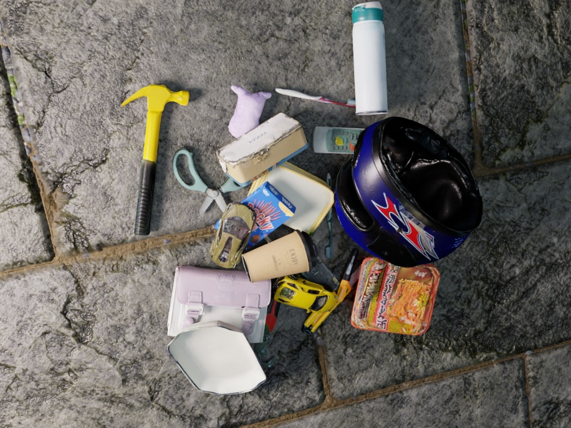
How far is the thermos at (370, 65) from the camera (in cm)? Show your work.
Edges: (367, 1), (372, 115)
Actual span parallel to the image plane ≈ 23.2 cm
Span in pixels = √((372 - 367)² + (115 - 1)²) = 114 px
Focal length ≈ 570 px
Distance = focal length × actual span / span in pixels = 570 × 23.2 / 114 = 116.0 cm
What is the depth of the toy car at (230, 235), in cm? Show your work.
Edges: (243, 204), (219, 266)
Actual span parallel to the image plane ≈ 13.5 cm
Span in pixels = √((243 - 219)² + (266 - 204)²) = 66 px
Distance = focal length × actual span / span in pixels = 570 × 13.5 / 66 = 116.6 cm
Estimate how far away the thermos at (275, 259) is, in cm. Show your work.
Edges: (247, 274), (313, 245)
Actual span parallel to the image plane ≈ 14.7 cm
Span in pixels = √((313 - 247)² + (274 - 245)²) = 72 px
Distance = focal length × actual span / span in pixels = 570 × 14.7 / 72 = 116.4 cm
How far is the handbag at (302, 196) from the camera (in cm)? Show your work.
Edges: (263, 173), (324, 219)
Actual span parallel to the image plane ≈ 16.0 cm
Span in pixels = √((324 - 263)² + (219 - 173)²) = 76 px
Distance = focal length × actual span / span in pixels = 570 × 16.0 / 76 = 120.0 cm
